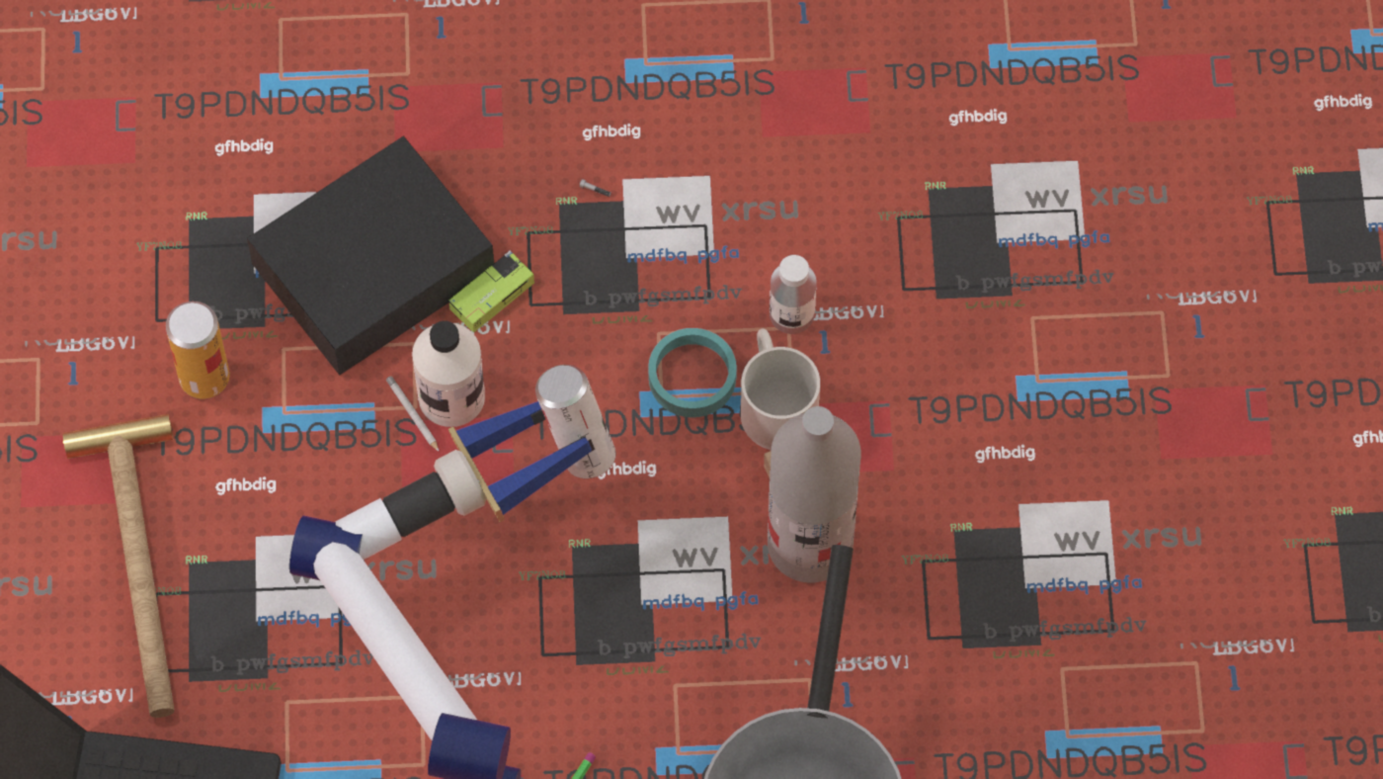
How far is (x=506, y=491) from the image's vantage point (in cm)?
443.9

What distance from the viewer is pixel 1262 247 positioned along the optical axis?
185.90 inches

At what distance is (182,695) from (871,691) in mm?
696

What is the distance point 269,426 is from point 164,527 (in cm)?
15.3

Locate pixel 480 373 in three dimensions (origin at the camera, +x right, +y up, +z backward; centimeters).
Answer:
(-21.6, 1.7, -457.8)

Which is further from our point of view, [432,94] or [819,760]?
[432,94]

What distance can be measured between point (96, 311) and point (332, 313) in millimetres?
264

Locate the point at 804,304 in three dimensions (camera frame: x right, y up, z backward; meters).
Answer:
(0.117, 0.087, -4.623)

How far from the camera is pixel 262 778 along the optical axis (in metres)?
4.468

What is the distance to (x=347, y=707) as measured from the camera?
4512 millimetres

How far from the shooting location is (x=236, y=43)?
15.820 ft

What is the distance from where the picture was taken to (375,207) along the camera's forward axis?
466.9 centimetres

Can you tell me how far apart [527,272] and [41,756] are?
2.390 ft

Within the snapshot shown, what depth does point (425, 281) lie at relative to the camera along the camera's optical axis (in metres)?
4.634

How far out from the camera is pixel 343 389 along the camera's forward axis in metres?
4.655

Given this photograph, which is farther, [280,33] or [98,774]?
[280,33]

